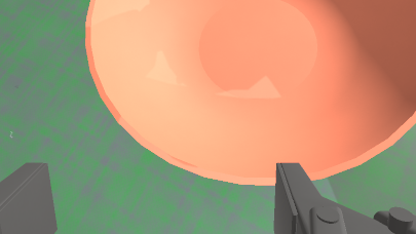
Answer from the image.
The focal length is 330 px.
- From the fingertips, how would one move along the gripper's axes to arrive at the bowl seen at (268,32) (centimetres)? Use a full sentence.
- The end effector reaches the bowl seen at (268,32) with its fingertips after moving 4.9cm to the right, 3.1cm up and 13.6cm forward.
